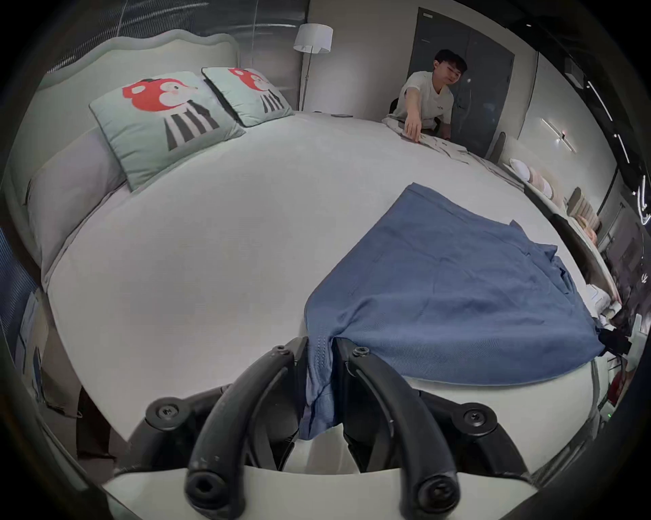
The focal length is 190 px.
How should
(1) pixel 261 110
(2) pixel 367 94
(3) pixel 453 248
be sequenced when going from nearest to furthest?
(3) pixel 453 248, (1) pixel 261 110, (2) pixel 367 94

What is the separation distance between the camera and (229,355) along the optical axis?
4.90 inches

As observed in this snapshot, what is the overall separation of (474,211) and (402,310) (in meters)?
0.335

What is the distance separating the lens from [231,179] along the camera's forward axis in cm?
30.0

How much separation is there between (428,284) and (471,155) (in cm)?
129.7

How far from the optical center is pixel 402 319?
0.459 feet

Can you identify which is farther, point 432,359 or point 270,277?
point 270,277

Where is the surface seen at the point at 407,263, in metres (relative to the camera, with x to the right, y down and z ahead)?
(0.084, 0.004, 0.189)

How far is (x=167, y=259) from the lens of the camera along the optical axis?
0.581 ft

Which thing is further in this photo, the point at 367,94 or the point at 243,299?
the point at 367,94

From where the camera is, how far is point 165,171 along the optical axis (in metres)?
0.321

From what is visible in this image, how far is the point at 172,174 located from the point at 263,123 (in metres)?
0.547

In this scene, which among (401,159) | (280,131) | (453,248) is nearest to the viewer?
(453,248)

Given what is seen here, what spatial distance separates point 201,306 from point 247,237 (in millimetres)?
94

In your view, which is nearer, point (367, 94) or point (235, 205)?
point (235, 205)

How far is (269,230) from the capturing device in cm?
21.9

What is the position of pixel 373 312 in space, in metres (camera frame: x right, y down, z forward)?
(0.037, 0.042, 0.145)

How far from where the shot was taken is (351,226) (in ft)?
0.770

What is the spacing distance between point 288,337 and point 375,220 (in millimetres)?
184

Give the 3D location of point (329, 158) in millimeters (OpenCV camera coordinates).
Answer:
(7, -224, 390)

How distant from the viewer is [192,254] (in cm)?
18.6

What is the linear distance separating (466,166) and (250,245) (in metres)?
0.880

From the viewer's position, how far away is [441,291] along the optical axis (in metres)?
0.162
